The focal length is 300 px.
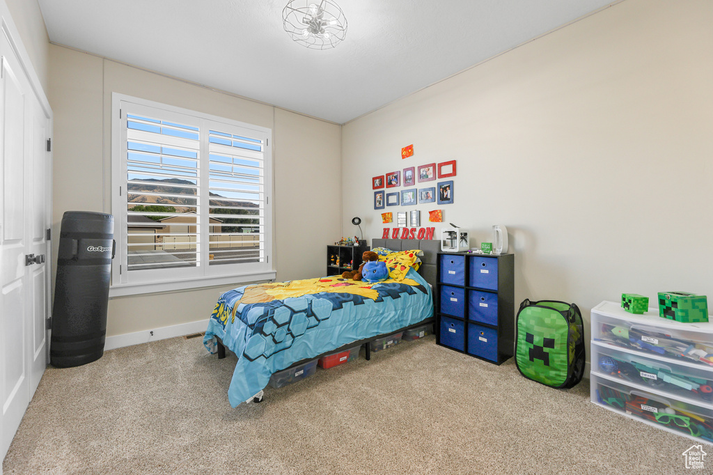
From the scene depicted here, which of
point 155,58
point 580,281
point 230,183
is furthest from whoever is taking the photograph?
point 230,183

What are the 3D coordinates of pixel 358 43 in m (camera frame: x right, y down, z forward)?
(0.02, -1.80, 2.82)

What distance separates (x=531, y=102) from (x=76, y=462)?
13.3 feet

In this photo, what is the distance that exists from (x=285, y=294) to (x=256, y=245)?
5.05ft

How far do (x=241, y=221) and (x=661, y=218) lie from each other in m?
4.01

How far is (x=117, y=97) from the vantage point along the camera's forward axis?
10.2 feet

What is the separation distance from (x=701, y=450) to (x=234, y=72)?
15.3 ft

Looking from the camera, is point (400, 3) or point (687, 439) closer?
point (687, 439)

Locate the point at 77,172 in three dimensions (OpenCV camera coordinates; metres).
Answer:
(-2.70, -0.63, 2.95)

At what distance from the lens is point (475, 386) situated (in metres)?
2.30

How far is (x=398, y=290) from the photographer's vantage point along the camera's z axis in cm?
304

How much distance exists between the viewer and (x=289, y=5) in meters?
2.35

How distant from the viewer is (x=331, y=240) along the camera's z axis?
4.84 metres

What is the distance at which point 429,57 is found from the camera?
3.07 meters

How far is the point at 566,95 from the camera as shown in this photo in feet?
8.52

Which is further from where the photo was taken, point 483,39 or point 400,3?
point 483,39

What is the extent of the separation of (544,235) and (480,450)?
6.24ft

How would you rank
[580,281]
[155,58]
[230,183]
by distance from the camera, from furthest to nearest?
[230,183], [155,58], [580,281]

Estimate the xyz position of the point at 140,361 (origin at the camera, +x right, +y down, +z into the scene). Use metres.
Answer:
(-1.97, 1.13, 2.78)

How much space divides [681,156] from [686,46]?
745mm

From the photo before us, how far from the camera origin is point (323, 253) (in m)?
4.72

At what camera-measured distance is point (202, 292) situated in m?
3.65

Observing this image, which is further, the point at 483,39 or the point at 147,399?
the point at 483,39
